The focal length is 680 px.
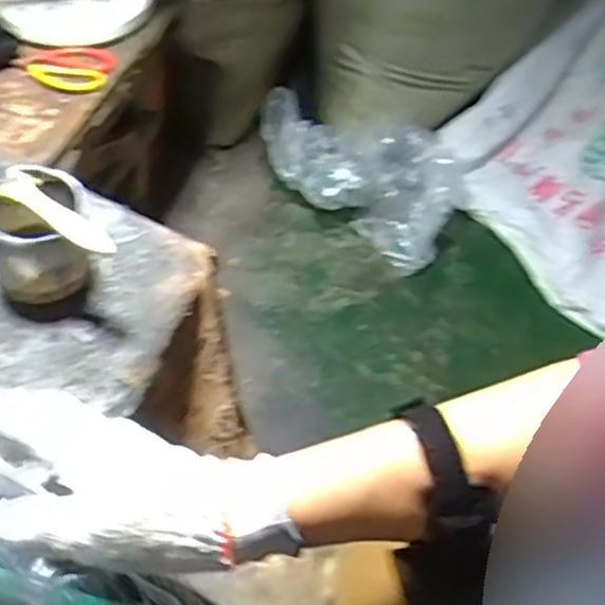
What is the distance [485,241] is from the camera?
150.4 centimetres

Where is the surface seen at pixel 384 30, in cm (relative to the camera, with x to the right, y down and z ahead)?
(17.0, -58.4, 148.4)

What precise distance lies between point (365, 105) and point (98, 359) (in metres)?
1.233

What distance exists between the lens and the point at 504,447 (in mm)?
377

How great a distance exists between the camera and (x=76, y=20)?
0.936 meters

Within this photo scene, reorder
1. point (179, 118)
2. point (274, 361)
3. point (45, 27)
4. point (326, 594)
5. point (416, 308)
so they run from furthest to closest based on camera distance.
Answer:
point (179, 118), point (416, 308), point (274, 361), point (45, 27), point (326, 594)

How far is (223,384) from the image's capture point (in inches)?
26.61

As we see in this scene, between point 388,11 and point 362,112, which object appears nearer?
point 388,11

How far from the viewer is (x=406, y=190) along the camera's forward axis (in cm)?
148.0

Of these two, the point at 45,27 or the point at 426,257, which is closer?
the point at 45,27

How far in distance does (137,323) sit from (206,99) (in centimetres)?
108.2

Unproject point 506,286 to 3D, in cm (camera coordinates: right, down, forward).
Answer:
(41.0, -3.3, 144.4)

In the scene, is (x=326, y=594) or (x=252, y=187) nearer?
(x=326, y=594)

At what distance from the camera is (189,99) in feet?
4.973

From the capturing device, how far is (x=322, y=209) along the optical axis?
56.44 inches

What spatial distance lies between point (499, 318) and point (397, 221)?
0.918 feet

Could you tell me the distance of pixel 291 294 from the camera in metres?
1.335

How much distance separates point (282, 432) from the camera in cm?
117.5

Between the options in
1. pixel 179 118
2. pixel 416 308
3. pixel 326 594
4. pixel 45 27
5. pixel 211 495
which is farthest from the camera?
pixel 179 118

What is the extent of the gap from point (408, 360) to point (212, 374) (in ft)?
2.243

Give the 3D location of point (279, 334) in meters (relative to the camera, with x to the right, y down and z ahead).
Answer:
(-0.046, 0.060, 1.280)

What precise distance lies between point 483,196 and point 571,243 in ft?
0.695

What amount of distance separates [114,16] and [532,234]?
96.0 cm
